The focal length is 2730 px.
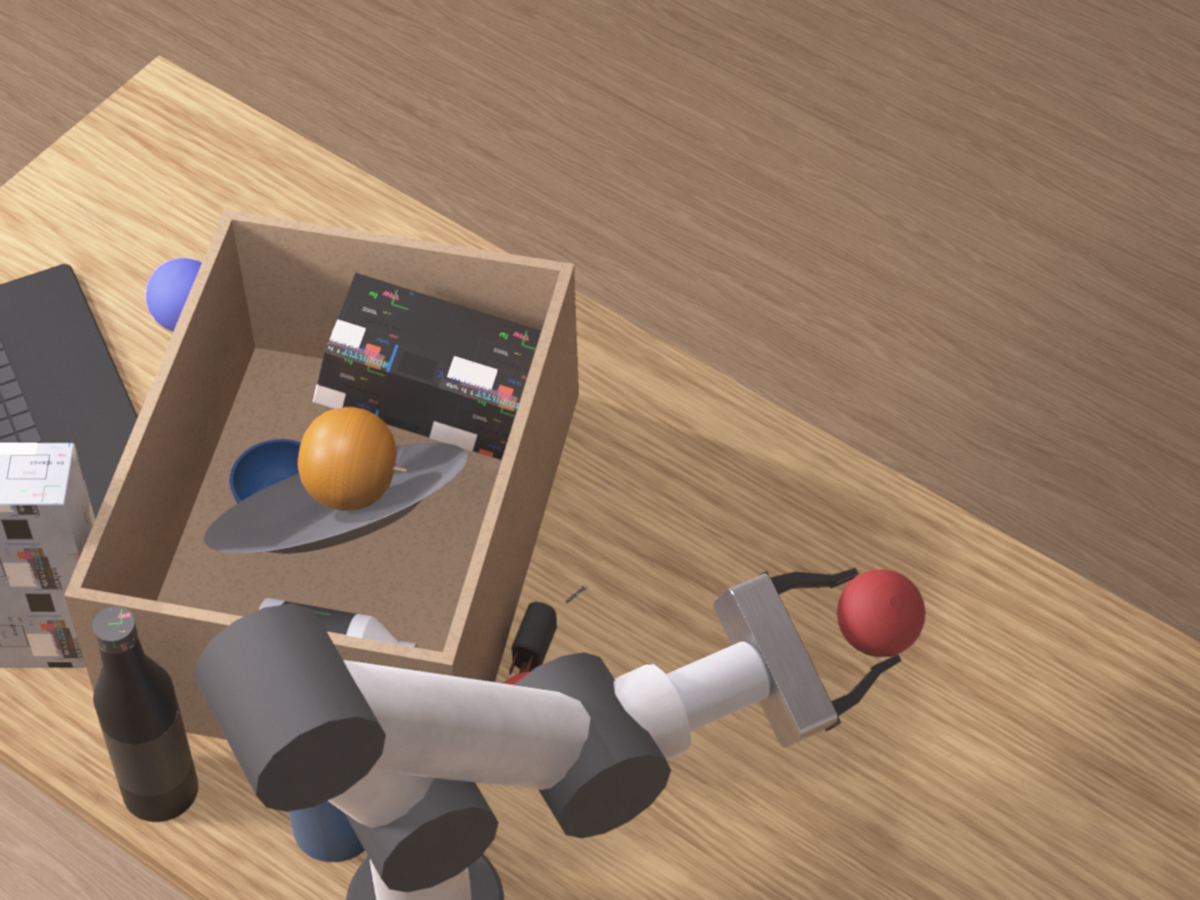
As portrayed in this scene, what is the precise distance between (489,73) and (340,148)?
0.25m

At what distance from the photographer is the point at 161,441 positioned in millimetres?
2186

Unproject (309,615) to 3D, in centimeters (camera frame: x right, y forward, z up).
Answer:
(-18.8, 177.1, -10.7)

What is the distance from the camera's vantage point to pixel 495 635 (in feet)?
7.08

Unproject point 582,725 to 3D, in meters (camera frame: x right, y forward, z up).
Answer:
(-0.012, 1.921, -0.194)

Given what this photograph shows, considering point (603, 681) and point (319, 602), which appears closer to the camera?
point (603, 681)

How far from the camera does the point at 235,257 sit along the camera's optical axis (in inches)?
90.71

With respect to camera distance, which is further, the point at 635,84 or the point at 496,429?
the point at 635,84

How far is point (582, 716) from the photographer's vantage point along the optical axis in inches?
75.78

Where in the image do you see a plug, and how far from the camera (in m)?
(533, 637), 2.173 m

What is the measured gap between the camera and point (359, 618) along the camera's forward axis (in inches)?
85.08

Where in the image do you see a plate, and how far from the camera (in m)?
(320, 525), 2.176 m

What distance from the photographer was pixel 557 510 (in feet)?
7.53

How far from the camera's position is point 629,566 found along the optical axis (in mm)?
2260

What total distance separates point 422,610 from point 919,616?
43.0 cm

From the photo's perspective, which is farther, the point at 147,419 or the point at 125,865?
the point at 125,865

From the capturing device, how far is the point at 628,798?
195.4 centimetres

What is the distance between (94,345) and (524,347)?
414 millimetres

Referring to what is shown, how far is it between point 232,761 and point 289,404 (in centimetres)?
35.8
